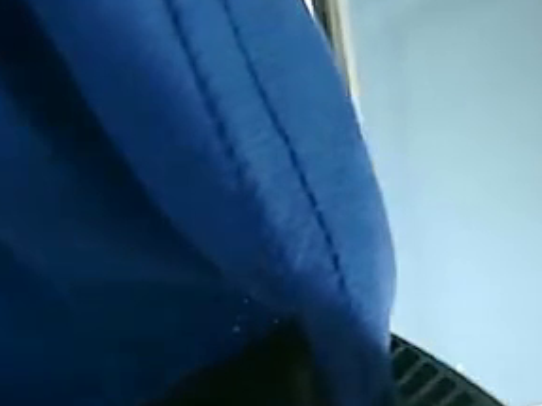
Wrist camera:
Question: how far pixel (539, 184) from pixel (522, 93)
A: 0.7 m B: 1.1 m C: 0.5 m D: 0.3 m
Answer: D: 0.3 m

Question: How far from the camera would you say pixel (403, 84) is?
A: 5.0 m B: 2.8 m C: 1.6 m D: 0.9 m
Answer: B: 2.8 m

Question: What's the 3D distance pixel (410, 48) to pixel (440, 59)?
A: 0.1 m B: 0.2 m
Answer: A: 0.1 m

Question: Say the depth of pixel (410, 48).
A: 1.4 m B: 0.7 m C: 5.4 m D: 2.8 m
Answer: D: 2.8 m

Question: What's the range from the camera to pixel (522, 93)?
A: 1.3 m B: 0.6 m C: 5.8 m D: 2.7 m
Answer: D: 2.7 m

